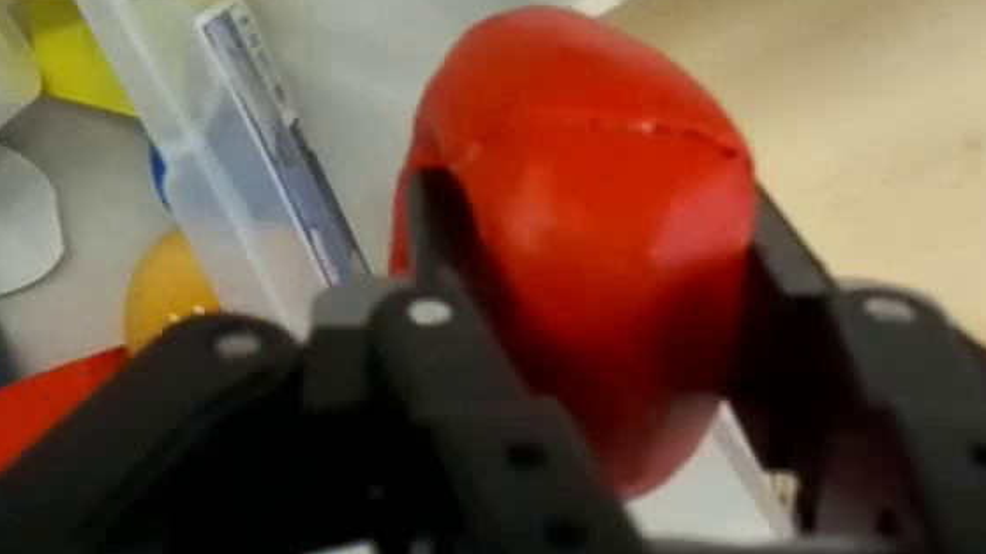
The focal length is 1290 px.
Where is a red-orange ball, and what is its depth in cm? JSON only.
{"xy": [586, 177], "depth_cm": 14.3}
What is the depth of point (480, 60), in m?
0.17
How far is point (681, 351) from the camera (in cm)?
14.2
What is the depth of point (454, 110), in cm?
16.7
